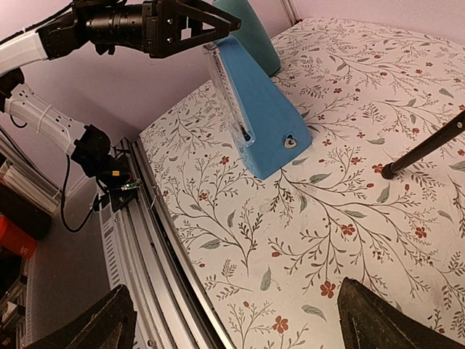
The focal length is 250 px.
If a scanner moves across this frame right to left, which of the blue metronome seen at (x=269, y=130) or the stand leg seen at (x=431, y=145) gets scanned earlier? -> the stand leg
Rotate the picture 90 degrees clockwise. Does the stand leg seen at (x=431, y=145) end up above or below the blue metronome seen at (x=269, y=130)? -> below
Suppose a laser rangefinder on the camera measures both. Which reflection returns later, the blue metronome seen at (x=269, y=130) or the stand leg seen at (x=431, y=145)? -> the blue metronome
